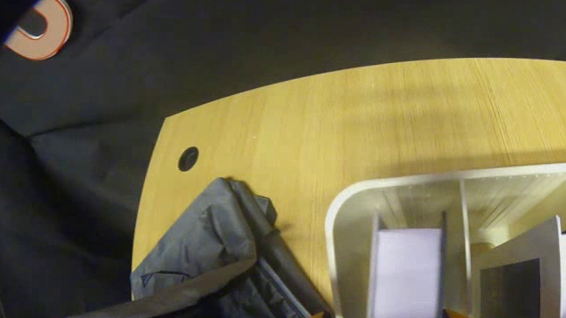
Please report the distance between the lens and the shelf @ column 516, row 173.
12.1 cm
Point column 529, row 312 and point column 217, row 313: how much farther off is the second one?
26.1 cm
Guess how far the bag @ column 214, row 249 is from the lens.
36.0 cm
depth check: point column 375, row 61 vs point column 239, row 16, which is farther
point column 375, row 61
dist the bag @ column 214, row 249 to the shelf @ column 516, row 173?
35.4 cm
